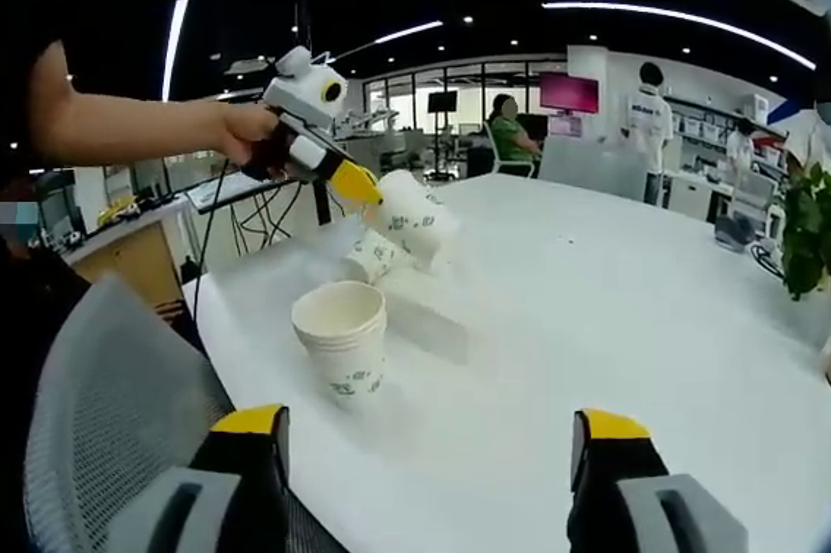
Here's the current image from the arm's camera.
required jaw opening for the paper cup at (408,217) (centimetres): 7.5
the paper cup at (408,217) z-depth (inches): 10.5
